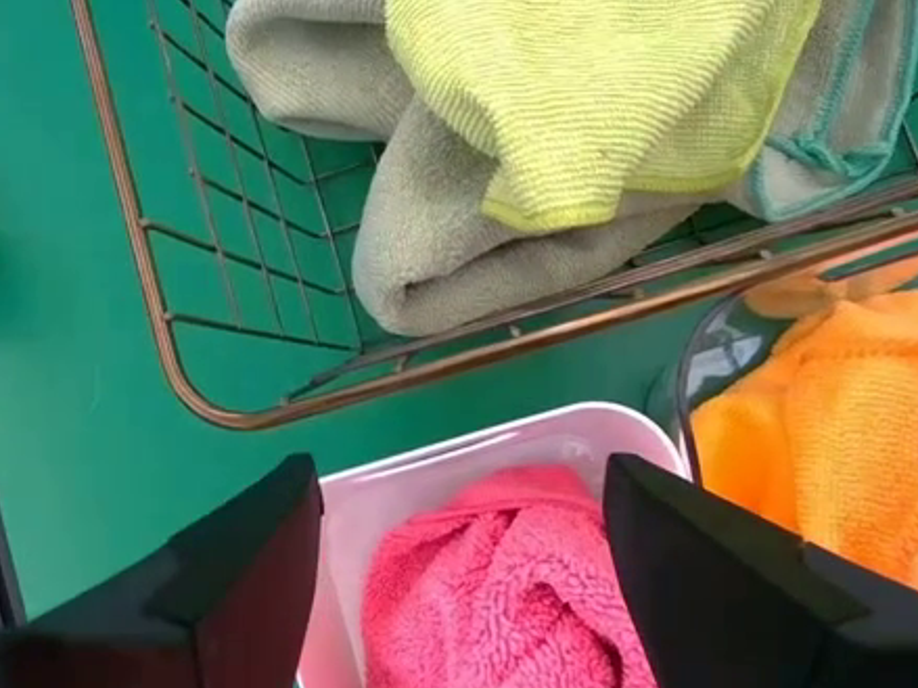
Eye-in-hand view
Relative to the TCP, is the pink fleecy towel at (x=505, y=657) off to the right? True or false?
True.
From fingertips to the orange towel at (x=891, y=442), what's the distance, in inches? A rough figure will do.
5 inches.
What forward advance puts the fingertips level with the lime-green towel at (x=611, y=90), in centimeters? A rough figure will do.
9 centimeters.
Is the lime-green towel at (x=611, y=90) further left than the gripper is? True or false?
False.
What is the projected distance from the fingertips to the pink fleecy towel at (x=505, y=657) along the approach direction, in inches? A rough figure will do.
2 inches.
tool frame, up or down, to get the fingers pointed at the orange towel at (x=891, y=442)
Down.
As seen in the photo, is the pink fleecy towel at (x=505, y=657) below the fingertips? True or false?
True.
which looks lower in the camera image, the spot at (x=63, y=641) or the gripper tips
The spot at (x=63, y=641).
